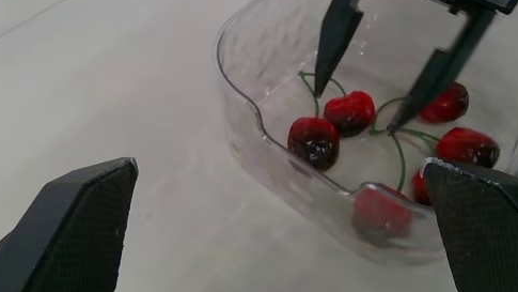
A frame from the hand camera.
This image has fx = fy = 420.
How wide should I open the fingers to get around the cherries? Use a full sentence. The width of the cherries is 2.8 cm.
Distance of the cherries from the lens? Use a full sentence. Looking through the camera, the cherries is about 25.0 cm away.
